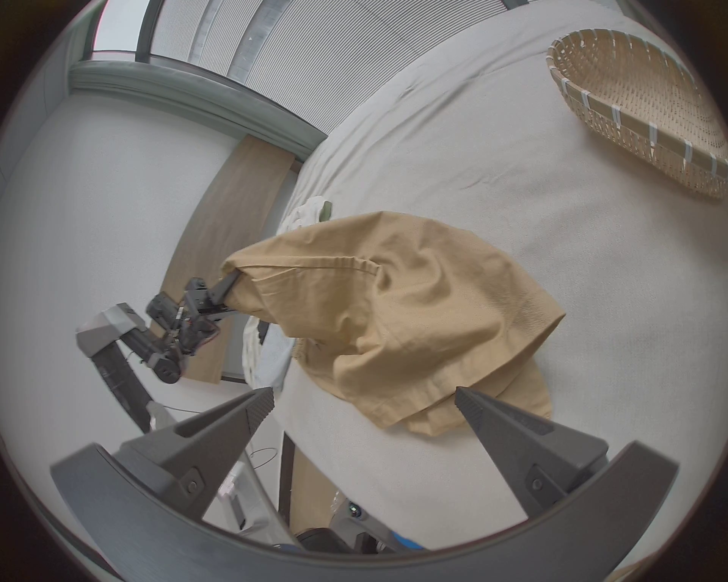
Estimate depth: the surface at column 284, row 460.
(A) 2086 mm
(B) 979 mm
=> B
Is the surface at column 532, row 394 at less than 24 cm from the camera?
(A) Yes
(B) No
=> A
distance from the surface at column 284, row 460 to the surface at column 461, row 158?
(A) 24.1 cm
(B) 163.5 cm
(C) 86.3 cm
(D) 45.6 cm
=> B
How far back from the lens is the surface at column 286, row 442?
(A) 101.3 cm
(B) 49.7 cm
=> A
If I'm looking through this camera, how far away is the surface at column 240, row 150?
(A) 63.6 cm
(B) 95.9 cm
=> B
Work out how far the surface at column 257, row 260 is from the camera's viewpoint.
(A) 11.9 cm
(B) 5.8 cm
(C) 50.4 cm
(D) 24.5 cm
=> D
